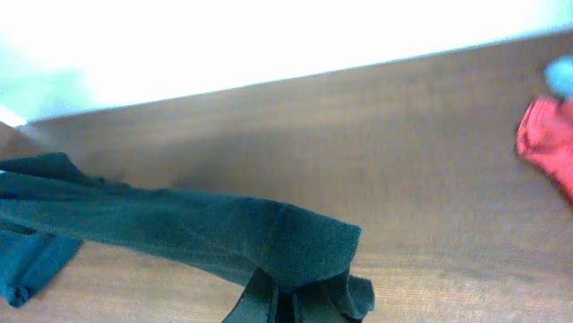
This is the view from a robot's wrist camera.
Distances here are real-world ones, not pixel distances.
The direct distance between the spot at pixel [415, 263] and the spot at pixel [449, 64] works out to 379mm.
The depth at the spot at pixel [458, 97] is 503mm.
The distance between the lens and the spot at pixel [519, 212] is 388mm.
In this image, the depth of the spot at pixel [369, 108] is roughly 548mm.
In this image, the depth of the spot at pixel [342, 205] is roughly 467mm.
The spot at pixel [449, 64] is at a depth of 544mm.
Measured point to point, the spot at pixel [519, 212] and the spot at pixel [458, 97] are 214mm apart.
